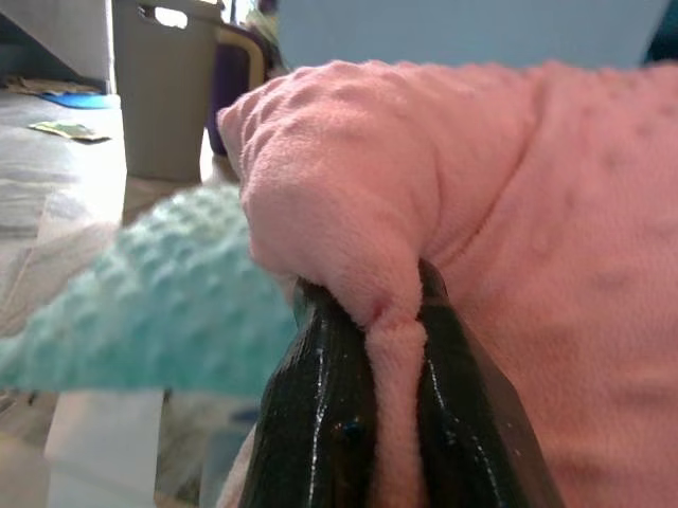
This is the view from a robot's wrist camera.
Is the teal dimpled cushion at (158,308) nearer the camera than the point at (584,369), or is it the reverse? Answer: point at (584,369)
